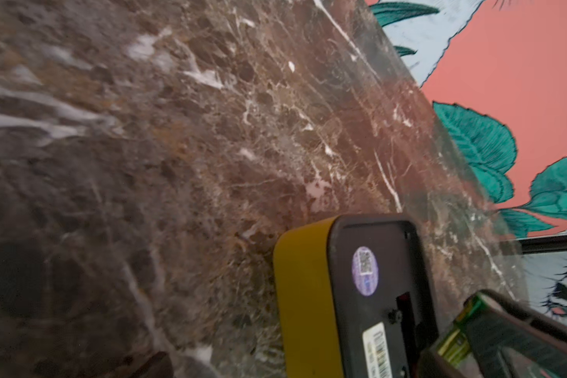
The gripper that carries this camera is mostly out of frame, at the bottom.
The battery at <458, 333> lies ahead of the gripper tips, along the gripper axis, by 2.7 cm.
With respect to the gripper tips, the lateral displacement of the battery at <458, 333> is 8.1 cm to the right.
